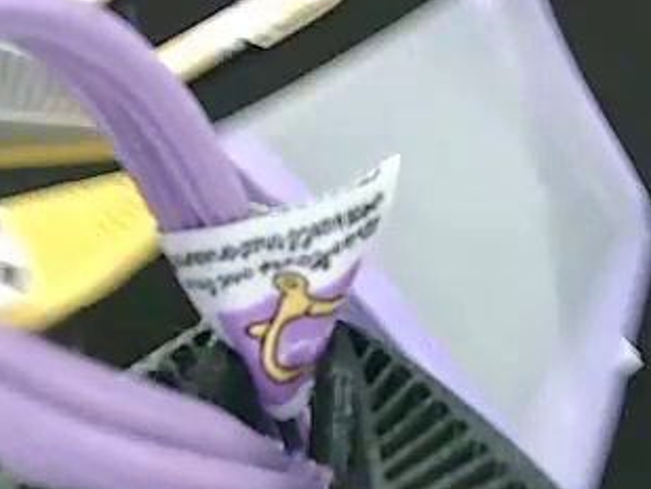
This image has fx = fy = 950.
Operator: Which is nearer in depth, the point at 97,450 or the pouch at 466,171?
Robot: the point at 97,450
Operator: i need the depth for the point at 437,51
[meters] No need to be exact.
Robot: 0.38 m
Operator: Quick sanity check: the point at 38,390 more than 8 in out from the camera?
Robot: nope
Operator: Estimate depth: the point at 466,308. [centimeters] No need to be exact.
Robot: 36 cm
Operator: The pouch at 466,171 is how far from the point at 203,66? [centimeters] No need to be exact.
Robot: 11 cm
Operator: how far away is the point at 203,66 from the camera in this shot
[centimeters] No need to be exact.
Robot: 35 cm
